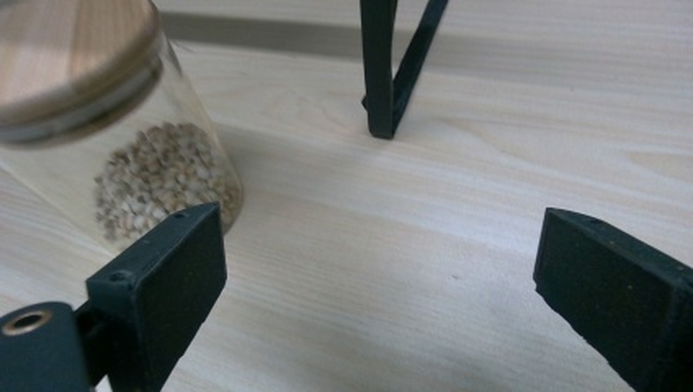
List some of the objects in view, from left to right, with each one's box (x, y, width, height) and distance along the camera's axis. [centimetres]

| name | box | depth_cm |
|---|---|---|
| glass jar | [0, 0, 242, 253] | 9.4 |
| black metal stand | [360, 0, 88, 139] | 16.1 |

